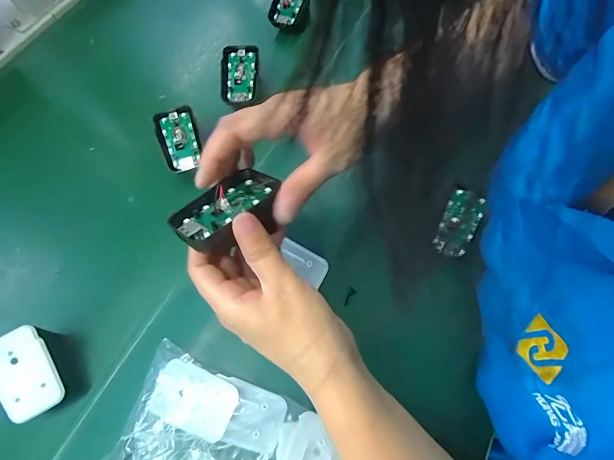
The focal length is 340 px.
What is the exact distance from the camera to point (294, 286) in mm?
199

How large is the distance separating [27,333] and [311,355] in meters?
0.246

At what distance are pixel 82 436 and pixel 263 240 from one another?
239 millimetres

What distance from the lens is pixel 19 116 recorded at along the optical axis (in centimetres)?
51.9

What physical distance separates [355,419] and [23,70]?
24.21 inches

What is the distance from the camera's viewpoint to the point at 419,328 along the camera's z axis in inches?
12.23

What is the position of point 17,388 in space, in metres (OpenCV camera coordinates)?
(-0.230, 0.126, 0.271)

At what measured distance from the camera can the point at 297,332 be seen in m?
0.192

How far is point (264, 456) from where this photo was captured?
265 mm

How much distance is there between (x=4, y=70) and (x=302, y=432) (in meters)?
0.582

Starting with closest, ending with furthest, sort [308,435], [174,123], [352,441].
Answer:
[352,441] < [308,435] < [174,123]

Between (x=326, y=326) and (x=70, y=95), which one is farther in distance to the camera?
(x=70, y=95)

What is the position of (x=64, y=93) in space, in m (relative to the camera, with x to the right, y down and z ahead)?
(-0.397, -0.224, 0.557)

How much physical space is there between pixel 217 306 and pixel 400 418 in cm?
13.9

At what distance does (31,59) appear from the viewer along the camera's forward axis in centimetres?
48.1

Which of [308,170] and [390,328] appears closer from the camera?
[308,170]

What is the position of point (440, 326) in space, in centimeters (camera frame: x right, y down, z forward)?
(12.1, 8.8, 30.9)

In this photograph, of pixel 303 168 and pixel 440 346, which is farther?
pixel 440 346

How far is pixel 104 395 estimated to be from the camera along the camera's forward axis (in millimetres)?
291

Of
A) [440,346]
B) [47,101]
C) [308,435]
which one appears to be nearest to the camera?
[308,435]

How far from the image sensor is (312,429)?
0.880 feet

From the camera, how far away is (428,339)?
304mm

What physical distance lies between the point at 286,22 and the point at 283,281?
391 millimetres
